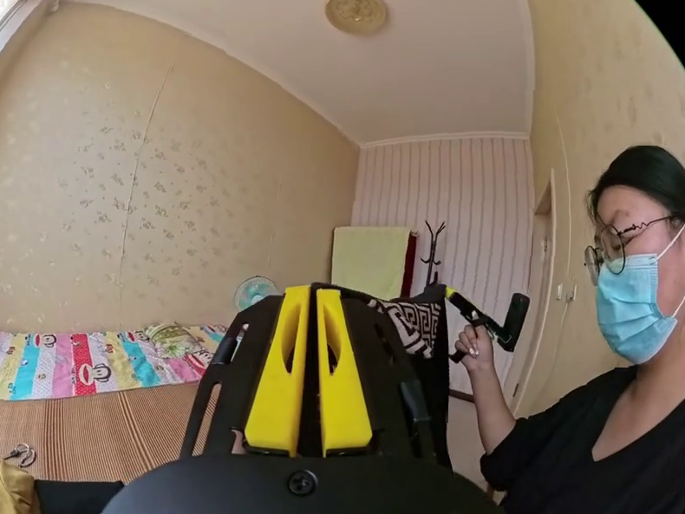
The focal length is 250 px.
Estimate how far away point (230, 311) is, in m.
2.07
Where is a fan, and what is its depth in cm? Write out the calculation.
Pixel: (256, 289)
Edges: (234, 299), (272, 282)
Span in pixels = √((272 − 234)² + (299 − 282)²) = 42 px
Real span ≈ 32.9 cm
Depth = focal length × real span ÷ span in pixels = 250 × 32.9 ÷ 42 = 195.8 cm
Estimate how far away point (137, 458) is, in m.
0.54
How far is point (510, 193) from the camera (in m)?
1.98
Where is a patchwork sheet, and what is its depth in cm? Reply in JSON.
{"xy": [105, 361], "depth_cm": 99.9}
